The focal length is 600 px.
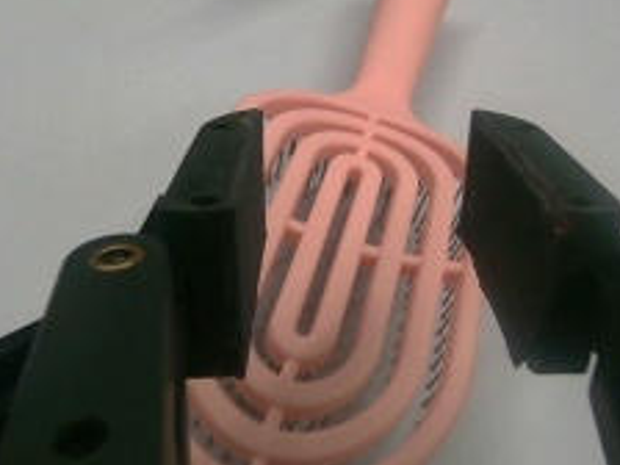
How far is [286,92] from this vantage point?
17.3cm

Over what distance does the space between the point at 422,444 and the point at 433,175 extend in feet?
0.24

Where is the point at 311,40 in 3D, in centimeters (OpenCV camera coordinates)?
(0.1, -8.1, 24.8)

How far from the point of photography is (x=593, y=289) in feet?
0.26

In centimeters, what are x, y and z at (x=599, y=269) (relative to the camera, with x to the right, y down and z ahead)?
(3.9, 0.5, 7.9)

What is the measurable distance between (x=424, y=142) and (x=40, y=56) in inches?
5.87

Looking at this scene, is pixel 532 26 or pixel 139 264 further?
pixel 532 26

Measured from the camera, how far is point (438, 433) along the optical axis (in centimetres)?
11.9

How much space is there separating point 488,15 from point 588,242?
0.23 metres

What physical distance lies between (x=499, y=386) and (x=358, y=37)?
15.6cm

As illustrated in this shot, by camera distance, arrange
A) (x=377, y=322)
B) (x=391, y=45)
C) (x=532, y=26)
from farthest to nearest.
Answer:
(x=532, y=26) > (x=391, y=45) > (x=377, y=322)

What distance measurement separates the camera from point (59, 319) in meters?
0.07

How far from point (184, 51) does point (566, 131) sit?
0.499ft

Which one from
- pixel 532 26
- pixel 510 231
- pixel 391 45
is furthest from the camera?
pixel 532 26

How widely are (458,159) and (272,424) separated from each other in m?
0.09

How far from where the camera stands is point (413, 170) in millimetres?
170

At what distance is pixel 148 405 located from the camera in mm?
57

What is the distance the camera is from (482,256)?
10.4cm

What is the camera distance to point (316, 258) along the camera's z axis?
0.463 feet

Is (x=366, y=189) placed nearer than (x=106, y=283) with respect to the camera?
No

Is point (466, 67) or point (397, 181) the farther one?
point (466, 67)

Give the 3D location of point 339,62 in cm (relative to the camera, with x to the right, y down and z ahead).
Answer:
(1.2, -6.9, 24.0)

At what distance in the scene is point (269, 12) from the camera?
257 millimetres
